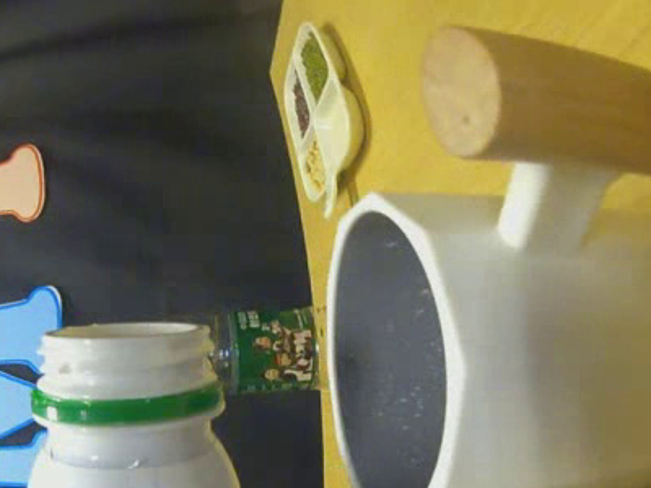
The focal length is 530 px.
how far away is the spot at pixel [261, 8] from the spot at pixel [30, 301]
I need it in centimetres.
71 centimetres
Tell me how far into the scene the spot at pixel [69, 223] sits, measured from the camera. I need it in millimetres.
754 millimetres
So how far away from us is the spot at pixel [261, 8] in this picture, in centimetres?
89 centimetres
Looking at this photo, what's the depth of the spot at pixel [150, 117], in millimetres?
862 millimetres
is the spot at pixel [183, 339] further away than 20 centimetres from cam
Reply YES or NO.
NO
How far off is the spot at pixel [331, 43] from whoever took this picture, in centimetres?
48 centimetres
